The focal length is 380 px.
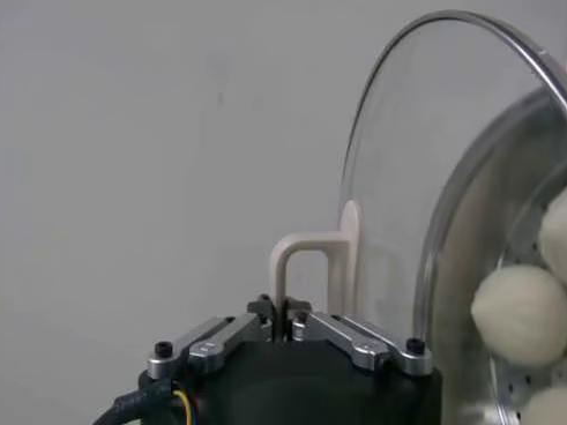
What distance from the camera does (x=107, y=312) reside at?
1.647 ft

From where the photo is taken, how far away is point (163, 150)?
50.3 cm

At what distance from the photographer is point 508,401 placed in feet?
1.109

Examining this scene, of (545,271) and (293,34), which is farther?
(293,34)

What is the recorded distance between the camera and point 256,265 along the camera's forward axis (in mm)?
509

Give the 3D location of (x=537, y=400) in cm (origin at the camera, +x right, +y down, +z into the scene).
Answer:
(17.2, 12.8, 26.7)

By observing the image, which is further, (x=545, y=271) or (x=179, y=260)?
(x=179, y=260)

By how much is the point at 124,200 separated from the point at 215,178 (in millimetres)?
128

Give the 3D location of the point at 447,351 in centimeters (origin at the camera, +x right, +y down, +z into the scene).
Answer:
(15.4, 13.2, 36.7)

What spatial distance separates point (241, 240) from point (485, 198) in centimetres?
28.8

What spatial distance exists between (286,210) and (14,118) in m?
0.396

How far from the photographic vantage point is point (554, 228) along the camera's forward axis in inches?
9.68

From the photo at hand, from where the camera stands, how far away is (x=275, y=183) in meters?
0.510

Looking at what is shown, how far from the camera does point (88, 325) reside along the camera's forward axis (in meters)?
0.501

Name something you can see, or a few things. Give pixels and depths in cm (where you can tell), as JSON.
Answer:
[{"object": "steel wall", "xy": [462, 266], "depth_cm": 37.0}, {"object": "round glass lid", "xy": [426, 150]}]

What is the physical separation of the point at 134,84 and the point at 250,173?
0.199 m

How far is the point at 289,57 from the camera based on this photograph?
1.690 ft
